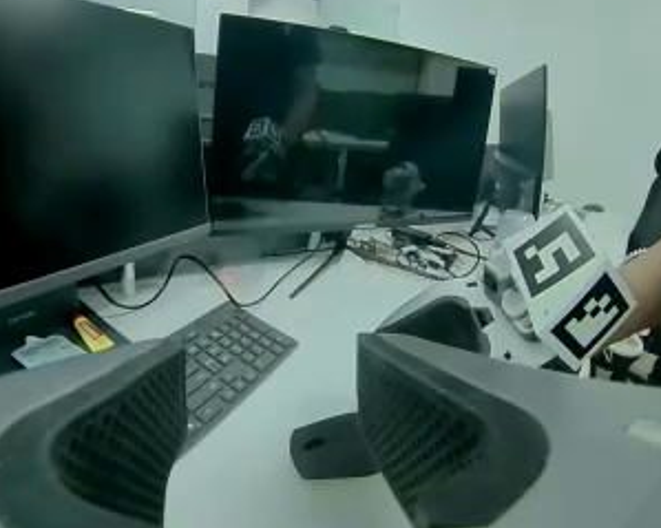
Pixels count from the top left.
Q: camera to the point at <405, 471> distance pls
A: Roughly 10.4 cm
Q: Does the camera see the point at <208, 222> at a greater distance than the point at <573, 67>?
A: No
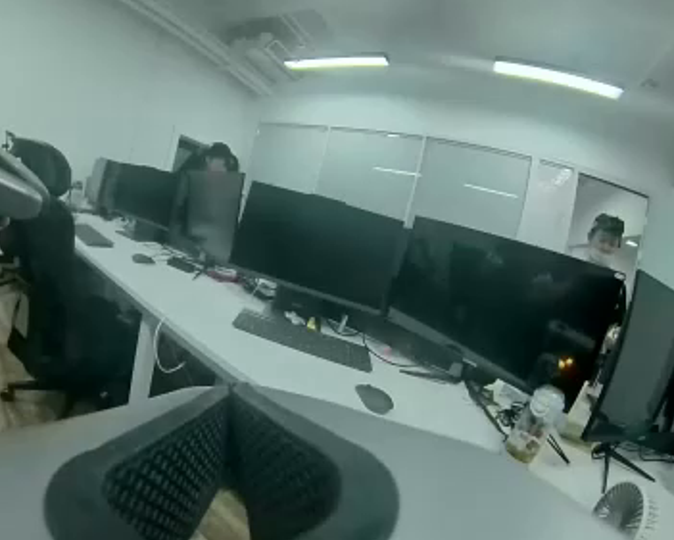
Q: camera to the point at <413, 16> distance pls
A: Roughly 266.1 cm
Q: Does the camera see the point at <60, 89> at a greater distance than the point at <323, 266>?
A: Yes
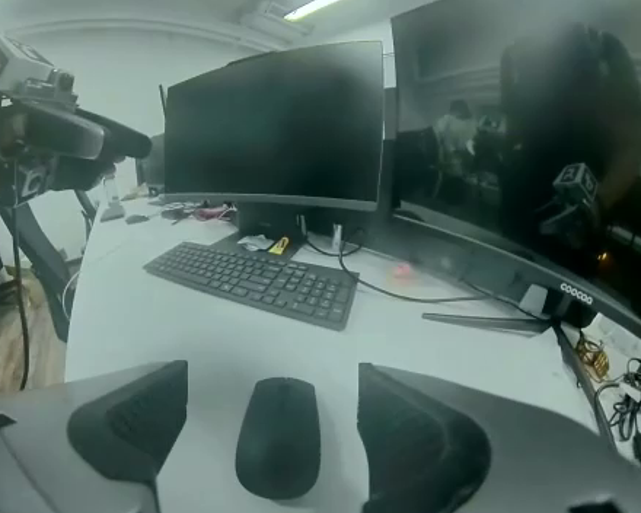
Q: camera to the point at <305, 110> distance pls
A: Roughly 37.3 cm
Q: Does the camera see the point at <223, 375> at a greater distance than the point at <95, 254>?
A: No
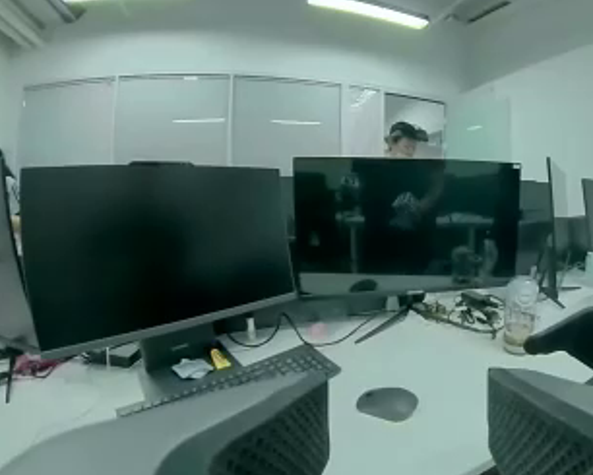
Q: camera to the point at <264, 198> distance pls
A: Roughly 72.6 cm
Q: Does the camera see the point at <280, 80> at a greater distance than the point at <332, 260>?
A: Yes
